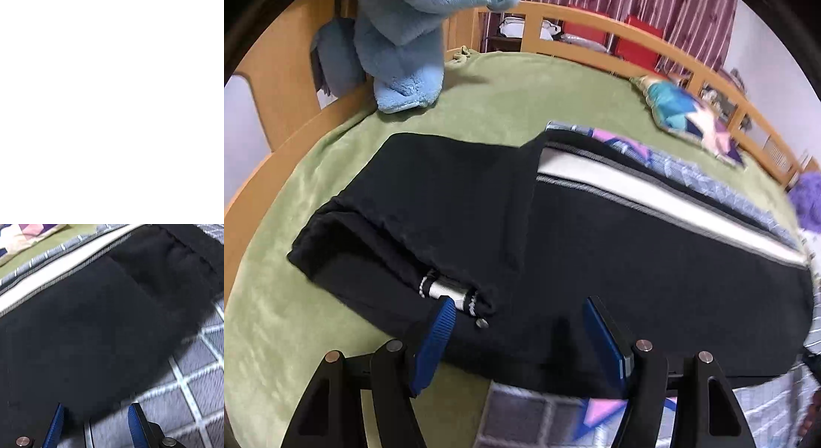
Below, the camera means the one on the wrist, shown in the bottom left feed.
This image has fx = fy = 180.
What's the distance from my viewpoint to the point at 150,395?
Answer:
0.137 m
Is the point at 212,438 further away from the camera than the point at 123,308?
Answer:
no
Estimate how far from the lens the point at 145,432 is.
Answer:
0.080 m
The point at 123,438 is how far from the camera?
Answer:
0.120 m
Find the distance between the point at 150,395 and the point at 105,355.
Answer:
0.051 m
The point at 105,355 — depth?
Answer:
0.155 m
